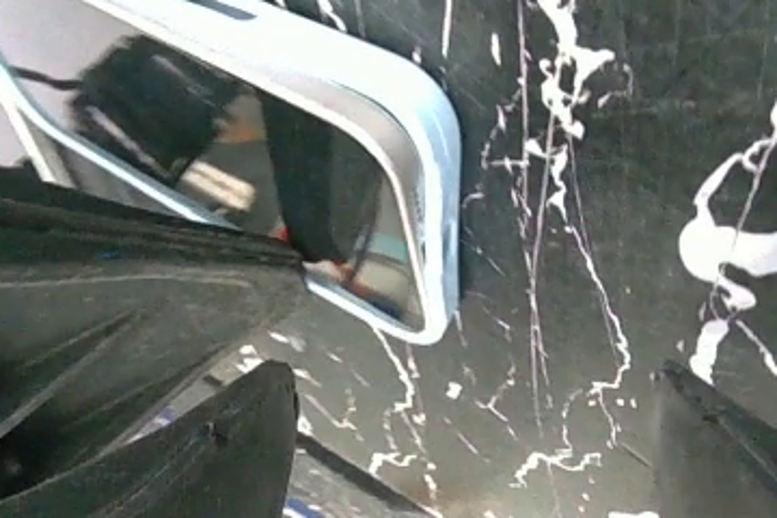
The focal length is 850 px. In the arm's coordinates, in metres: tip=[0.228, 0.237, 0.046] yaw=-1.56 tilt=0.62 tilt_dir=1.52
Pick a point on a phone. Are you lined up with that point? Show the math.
Phone: at (167, 91)
Spot straight below the gripper: (567, 268)
Error right in the image ≈ -0.096 m
Error up in the image ≈ 0.011 m
Image right, in the arm's axes = (cos(yaw), sin(yaw)) = (cos(-1.56), sin(-1.56)) = (0.011, -1.000)
Image up, in the arm's axes = (-sin(yaw), cos(yaw)) = (1.000, 0.011)
Move = error right · image right + error up · image up = -0.096 · (0.011, -1.000) + 0.011 · (1.000, 0.011) = (0.010, 0.096) m
Target = tip + move = (0.228, 0.237) + (0.010, 0.096) = (0.238, 0.333) m
Length of the move = √(0.010² + 0.096²) = 0.097 m
Lined up (within 0.02 m)? 0.097 ≥ 0.02, so no
